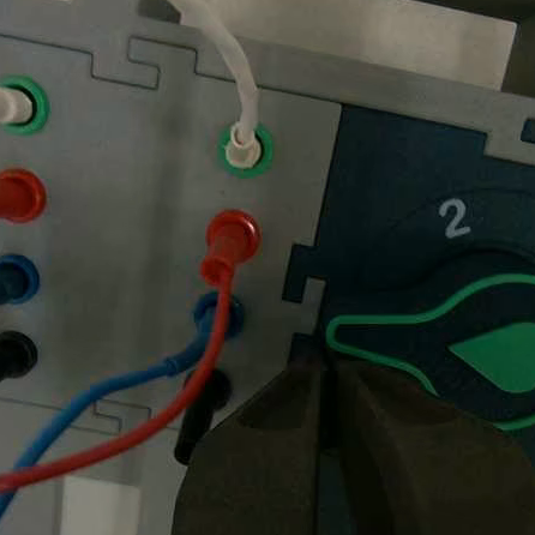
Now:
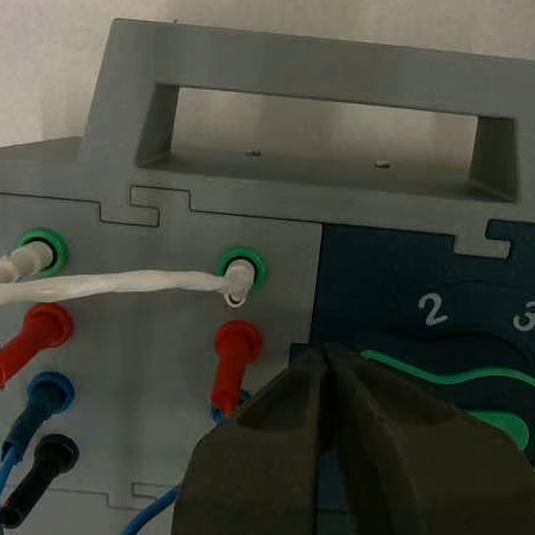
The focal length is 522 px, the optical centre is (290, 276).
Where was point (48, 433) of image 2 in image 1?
[6, 328]
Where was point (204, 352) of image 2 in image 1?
[193, 246]
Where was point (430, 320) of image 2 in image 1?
[450, 232]
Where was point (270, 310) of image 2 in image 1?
[273, 202]
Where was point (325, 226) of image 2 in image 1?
[345, 107]
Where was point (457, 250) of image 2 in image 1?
[488, 151]
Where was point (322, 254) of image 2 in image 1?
[337, 141]
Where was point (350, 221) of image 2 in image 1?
[373, 104]
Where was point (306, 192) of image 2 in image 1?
[327, 64]
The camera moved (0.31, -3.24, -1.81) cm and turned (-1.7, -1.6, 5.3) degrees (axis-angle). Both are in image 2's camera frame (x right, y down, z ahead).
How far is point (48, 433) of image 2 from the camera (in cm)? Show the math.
In image 1: (6, 328)
Lens distortion: small
With the camera's turn undone = (6, 328) rotated by (1.7, 1.6, -5.3) degrees = (31, 337)
Disparity in y = 337 - 433 = -96 px
Pixels from centre = 337 - 276 = 61 px
Depth = (focal length * move down - pixels from centre * move ahead) / disparity = (522 * (-3.24) - 61 * (-1.81)) / (-96) = (-1691.28 - (-110.41)) / (-96) = -1580.87 / (-96) = 16.5 cm
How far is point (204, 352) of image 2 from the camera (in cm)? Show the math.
In image 1: (193, 246)
Lens distortion: small
With the camera's turn undone = (193, 246) rotated by (1.7, 1.6, -5.3) degrees = (205, 239)
Disparity in y = 239 - 352 = -113 px
Pixels from centre = 239 - 276 = -37 px
Depth = (focal length * move down - pixels from centre * move ahead) / disparity = (522 * (-3.24) - (-37) * (-1.81)) / (-113) = (-1691.28 - 66.97) / (-113) = -1758.25 / (-113) = 15.6 cm
